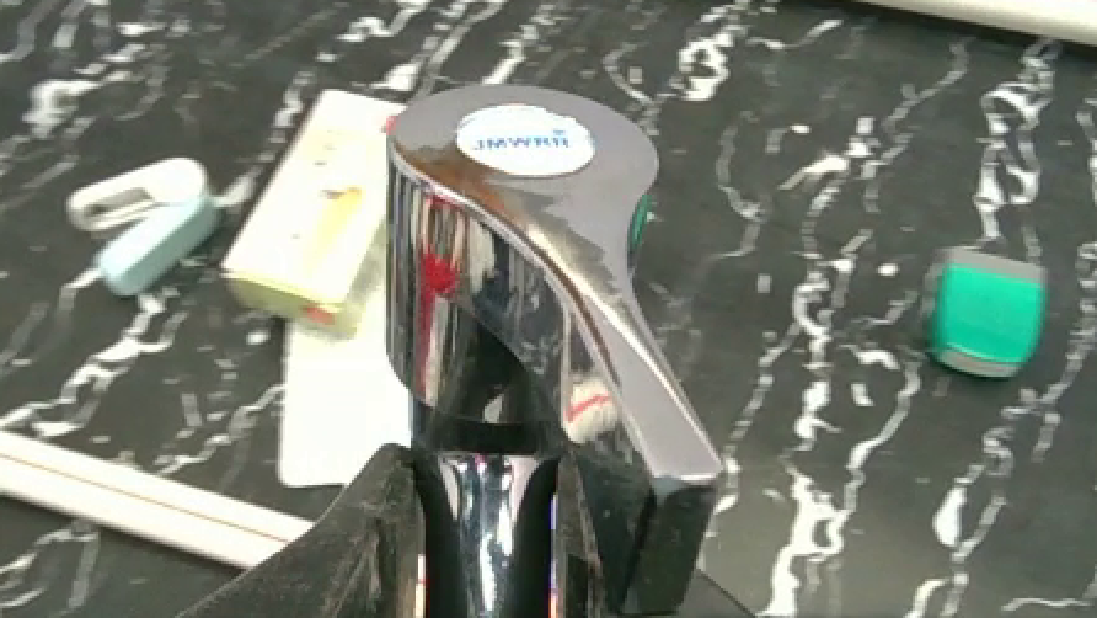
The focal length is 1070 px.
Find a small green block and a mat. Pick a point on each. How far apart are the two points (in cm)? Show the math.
Small green block: pixel (992, 309), depth ~ 46.5 cm
Mat: pixel (830, 456), depth ~ 45.6 cm
Offset in the image plane ~ 9.7 cm
Depth offset = 46.5 - 45.6 = 0.9 cm
Straight-line distance = sqrt(offset in the image plane**2 + depth offset**2) = sqrt(9.7**2 + 0.9**2) = 9.7 cm
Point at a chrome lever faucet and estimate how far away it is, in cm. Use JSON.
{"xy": [510, 286], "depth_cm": 10.4}
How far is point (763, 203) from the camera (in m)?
0.520
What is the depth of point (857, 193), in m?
0.520
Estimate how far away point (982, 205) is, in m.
0.514
